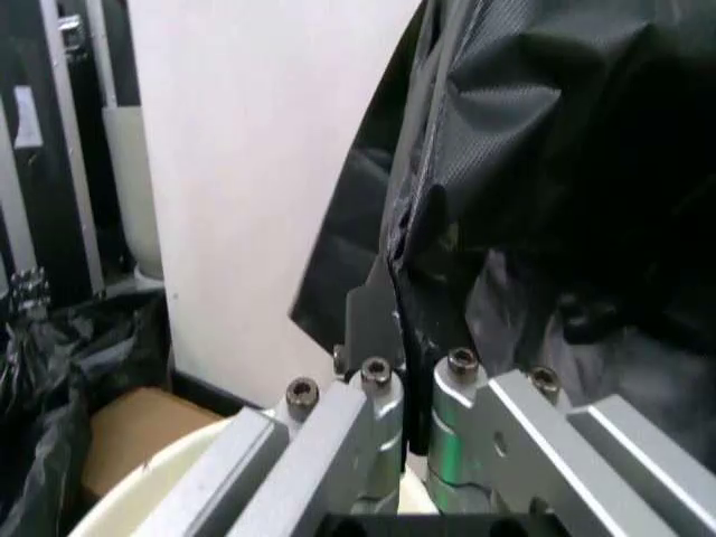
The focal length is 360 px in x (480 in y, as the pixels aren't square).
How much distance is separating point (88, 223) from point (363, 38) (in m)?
0.918

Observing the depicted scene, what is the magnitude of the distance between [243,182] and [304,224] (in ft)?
0.434

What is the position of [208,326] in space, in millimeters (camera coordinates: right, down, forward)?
(-299, 83, 749)

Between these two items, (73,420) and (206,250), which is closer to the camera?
(73,420)

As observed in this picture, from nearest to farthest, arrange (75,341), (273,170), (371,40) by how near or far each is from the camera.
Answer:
(371,40), (273,170), (75,341)

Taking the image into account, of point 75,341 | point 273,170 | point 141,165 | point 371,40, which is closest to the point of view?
point 371,40

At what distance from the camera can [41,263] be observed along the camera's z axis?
3.048 ft

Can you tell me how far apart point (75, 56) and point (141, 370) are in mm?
918

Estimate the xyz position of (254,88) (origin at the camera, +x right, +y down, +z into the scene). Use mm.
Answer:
(-157, -217, 575)

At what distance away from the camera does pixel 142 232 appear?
105.8 centimetres

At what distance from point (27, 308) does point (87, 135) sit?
46.2cm

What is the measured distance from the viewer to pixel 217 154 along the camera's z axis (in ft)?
2.097

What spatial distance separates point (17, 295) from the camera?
894 mm

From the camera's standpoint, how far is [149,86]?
0.682m

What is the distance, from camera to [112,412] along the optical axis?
682 millimetres

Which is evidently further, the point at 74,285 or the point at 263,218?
the point at 74,285

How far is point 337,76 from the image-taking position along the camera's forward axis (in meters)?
0.506

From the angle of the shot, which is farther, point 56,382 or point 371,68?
point 56,382

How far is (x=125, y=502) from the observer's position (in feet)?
0.888

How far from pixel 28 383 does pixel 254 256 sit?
18.04 inches

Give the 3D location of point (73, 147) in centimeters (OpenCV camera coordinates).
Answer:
(-74.2, -24.8, 95.4)

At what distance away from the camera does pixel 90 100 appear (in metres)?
1.180

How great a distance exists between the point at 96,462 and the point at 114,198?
0.848 m
